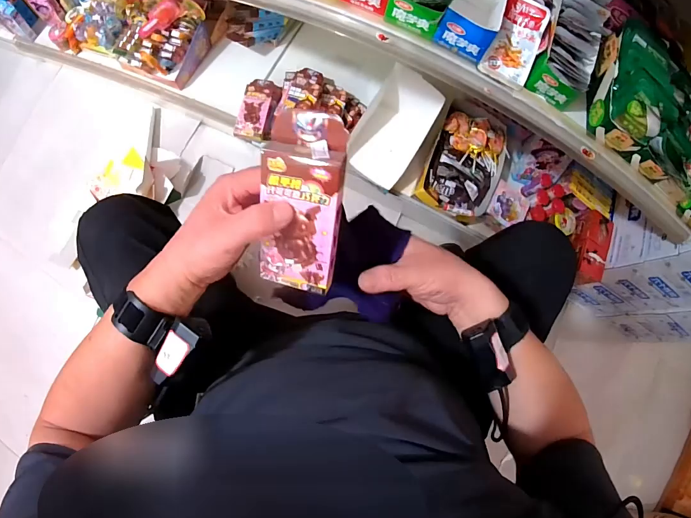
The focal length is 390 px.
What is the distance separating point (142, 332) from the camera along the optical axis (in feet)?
0.991

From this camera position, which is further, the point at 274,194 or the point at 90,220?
the point at 90,220

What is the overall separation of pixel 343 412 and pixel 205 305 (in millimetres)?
253

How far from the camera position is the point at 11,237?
81.9 centimetres

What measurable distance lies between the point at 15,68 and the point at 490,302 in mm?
1612

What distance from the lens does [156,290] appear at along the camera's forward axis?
30.7 cm

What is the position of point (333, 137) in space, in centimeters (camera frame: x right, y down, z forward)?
(-0.7, -8.8, 27.4)

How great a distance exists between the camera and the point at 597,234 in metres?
0.778

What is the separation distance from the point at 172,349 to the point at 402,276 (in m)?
0.218

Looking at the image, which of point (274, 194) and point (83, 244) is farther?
point (83, 244)

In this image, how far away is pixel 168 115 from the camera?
970 millimetres

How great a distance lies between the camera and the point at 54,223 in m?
0.826

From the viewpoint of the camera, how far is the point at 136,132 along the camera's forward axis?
2.918 feet

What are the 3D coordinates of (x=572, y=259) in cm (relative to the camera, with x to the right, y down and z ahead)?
(35.2, 0.6, 53.1)

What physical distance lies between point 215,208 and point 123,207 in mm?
222

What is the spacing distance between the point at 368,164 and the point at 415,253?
484mm

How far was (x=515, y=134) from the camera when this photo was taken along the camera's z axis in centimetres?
95.2

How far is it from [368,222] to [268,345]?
0.589 feet

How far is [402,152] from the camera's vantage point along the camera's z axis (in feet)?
2.591

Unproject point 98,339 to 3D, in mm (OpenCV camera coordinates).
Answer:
(-217, 77, 294)
